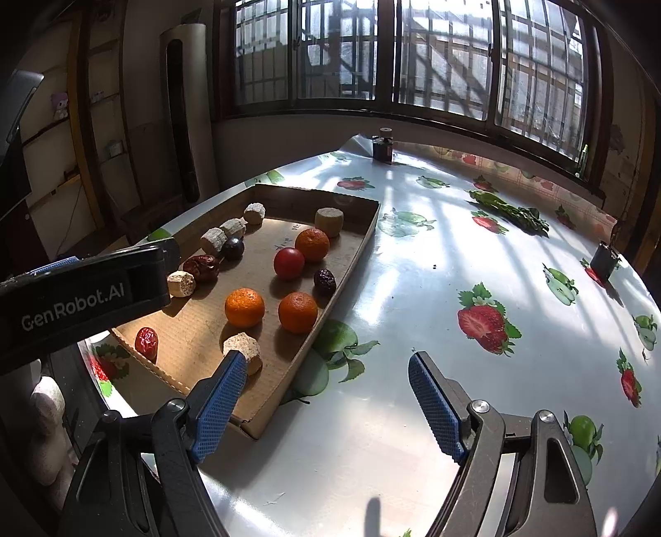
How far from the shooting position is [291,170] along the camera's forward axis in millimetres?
488

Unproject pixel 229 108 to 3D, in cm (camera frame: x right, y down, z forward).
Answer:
(-79.3, -144.9, 160.3)

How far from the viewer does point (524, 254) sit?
0.30m

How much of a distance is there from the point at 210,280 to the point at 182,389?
0.14 metres

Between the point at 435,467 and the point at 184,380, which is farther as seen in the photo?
the point at 184,380

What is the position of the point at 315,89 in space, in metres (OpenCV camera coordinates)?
(-0.071, -1.311, 1.327)

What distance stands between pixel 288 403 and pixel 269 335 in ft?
0.20

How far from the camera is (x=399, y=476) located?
118 mm

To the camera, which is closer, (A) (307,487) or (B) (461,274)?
(A) (307,487)

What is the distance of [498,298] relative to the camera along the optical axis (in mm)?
232

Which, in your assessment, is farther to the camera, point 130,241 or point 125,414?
point 130,241

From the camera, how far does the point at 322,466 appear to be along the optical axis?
0.12 metres

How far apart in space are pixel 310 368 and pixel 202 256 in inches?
6.10

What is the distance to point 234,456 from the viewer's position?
12.6cm

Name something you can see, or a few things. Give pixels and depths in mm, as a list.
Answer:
- fruit-print tablecloth (413, 289): 244 mm

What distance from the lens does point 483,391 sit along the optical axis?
156mm

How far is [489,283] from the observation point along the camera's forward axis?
251 millimetres

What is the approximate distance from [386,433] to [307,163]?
1.793 feet
